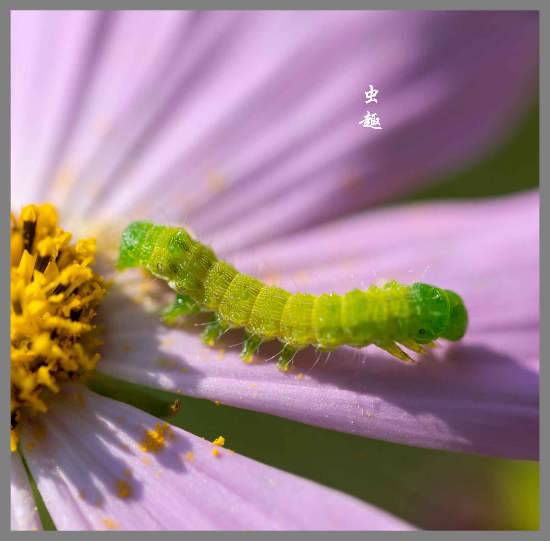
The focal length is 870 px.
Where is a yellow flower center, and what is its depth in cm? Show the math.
Position in the image: (49, 308)
Opposite edges: (13, 450), (54, 209)
Apparent span = sqrt((54 - 13)**2 + (450 - 209)**2) = 244 px
Real span ~ 1.1 cm
Depth = focal length * real span / apparent span = 870 * 1.1 / 244 = 3.9 cm
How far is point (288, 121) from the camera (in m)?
0.049
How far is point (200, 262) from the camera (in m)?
0.042
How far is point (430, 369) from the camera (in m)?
0.042
